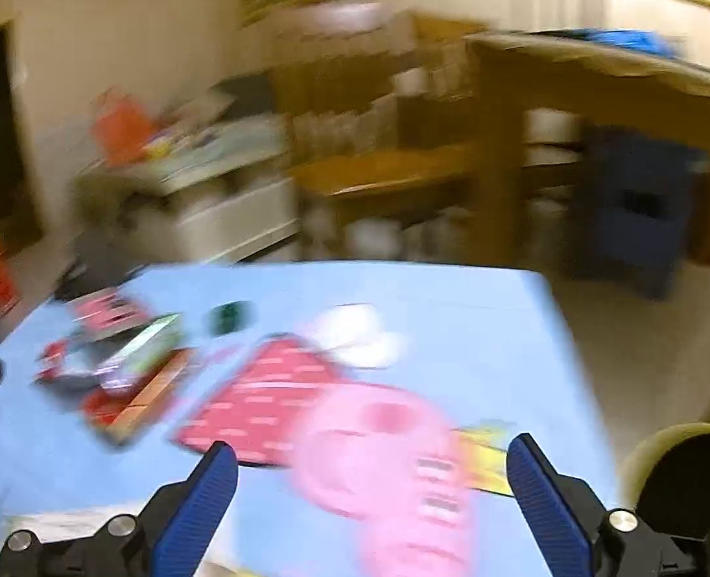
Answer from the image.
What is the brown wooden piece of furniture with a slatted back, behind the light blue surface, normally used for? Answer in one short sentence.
It is normally used for sitting on.
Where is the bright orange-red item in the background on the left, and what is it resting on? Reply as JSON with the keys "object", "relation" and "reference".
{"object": "orange-red item", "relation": "on", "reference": "cluttered low table"}
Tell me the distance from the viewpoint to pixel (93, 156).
approximately 262.1 cm
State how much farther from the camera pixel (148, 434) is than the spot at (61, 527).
approximately 10.1 cm
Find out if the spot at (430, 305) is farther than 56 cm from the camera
no
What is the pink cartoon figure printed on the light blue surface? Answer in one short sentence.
It is a cartoon pig.
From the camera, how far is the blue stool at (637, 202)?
approximately 107.2 cm
